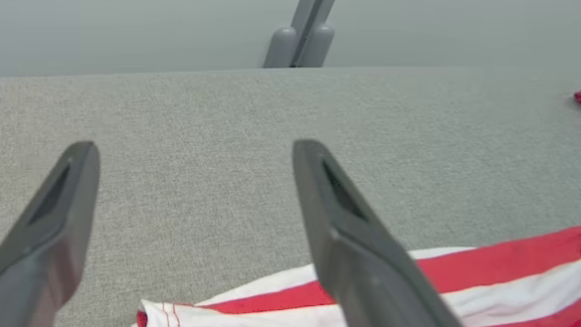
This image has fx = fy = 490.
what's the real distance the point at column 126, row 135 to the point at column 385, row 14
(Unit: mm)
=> Approximately 608 millimetres
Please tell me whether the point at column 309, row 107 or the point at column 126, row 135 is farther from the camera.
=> The point at column 309, row 107
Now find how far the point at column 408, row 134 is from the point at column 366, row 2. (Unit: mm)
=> Approximately 433 millimetres
